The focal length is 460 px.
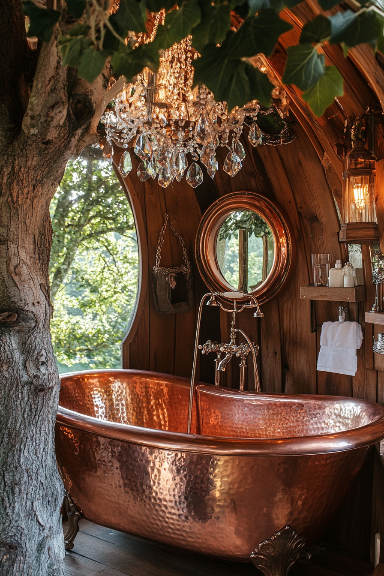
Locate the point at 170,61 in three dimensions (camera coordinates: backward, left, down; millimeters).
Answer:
(-2076, 97, -1015)

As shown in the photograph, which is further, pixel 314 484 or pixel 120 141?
pixel 120 141

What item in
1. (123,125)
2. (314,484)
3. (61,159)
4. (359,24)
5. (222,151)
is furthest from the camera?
(222,151)

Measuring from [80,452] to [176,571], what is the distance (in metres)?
0.70

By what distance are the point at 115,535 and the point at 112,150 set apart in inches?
75.8

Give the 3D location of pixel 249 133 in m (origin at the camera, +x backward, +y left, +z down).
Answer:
(-2.17, -0.27, -0.72)

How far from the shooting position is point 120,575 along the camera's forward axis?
2.05 meters

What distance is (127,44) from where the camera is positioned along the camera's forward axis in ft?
2.24

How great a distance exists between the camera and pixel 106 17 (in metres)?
0.56

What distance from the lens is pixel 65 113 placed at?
96cm

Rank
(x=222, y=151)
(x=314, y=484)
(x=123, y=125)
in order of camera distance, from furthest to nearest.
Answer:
(x=222, y=151) → (x=123, y=125) → (x=314, y=484)

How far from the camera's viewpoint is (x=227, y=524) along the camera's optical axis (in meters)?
1.79

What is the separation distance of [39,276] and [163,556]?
1713 mm

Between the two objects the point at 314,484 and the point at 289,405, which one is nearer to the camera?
the point at 314,484

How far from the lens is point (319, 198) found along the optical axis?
101 inches

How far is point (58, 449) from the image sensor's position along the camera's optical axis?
2.12 meters

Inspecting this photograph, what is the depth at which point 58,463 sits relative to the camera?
2131 millimetres

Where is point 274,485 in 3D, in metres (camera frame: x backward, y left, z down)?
(-1.76, -0.31, 0.75)

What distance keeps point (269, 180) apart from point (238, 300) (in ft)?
2.41

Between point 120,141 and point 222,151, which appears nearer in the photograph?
point 120,141

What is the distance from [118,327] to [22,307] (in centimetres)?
414

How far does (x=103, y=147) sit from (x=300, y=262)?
4.18 feet

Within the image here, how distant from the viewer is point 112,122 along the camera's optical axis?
218 cm
